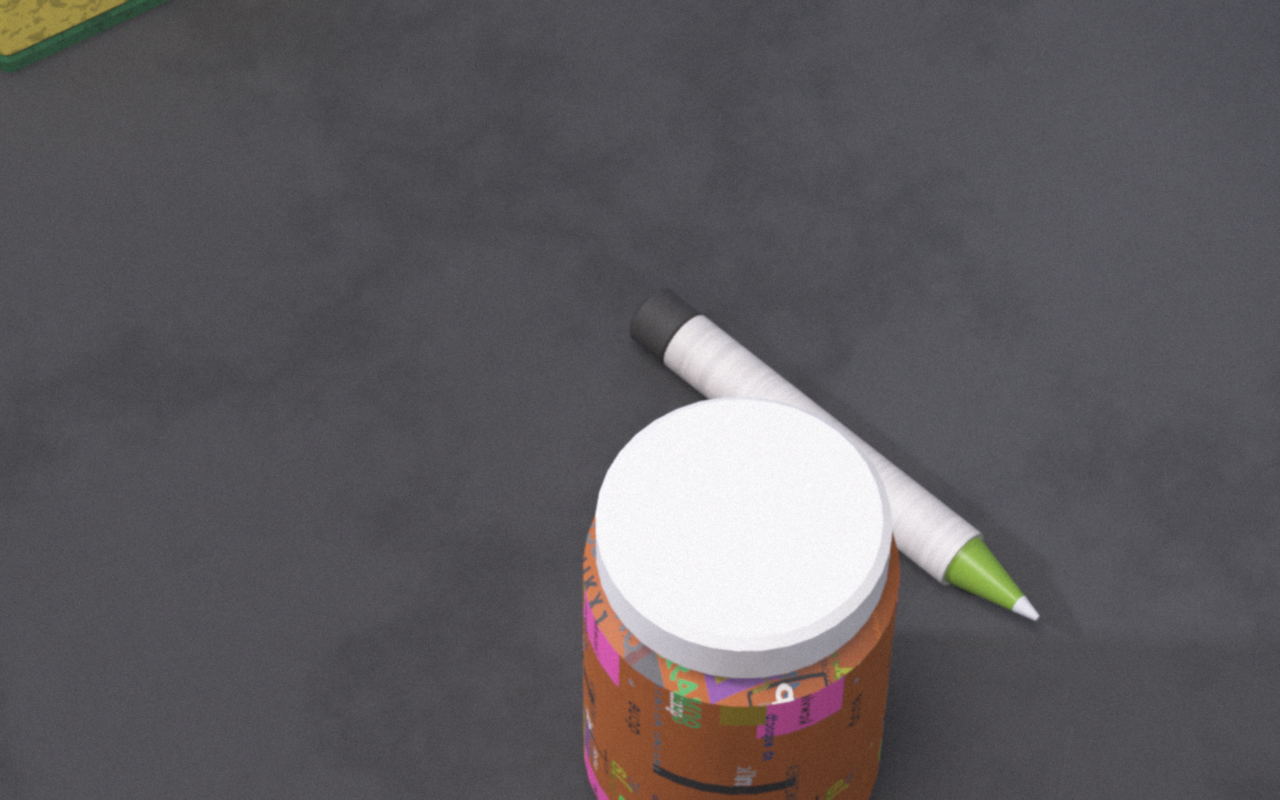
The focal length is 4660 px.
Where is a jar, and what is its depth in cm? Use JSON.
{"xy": [738, 610], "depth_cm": 91.5}
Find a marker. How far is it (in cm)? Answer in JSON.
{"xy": [910, 502], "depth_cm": 103.0}
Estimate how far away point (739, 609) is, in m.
0.915
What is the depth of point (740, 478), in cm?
93.1
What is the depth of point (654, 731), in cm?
94.6
